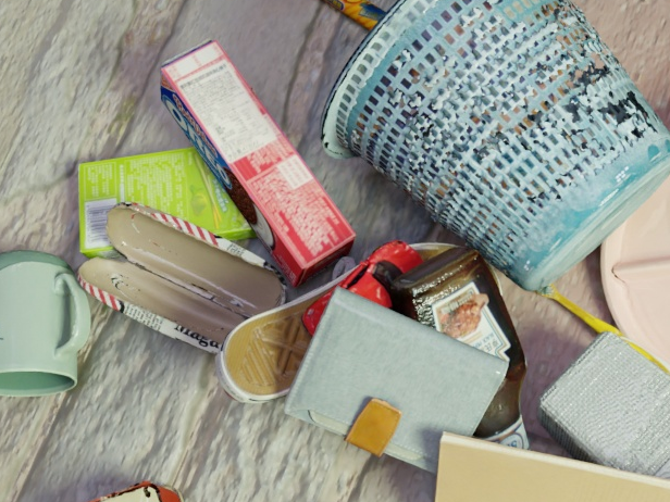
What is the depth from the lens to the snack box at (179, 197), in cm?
86.6
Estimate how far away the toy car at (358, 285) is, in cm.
73.2
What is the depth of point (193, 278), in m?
0.77
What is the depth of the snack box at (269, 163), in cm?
82.0
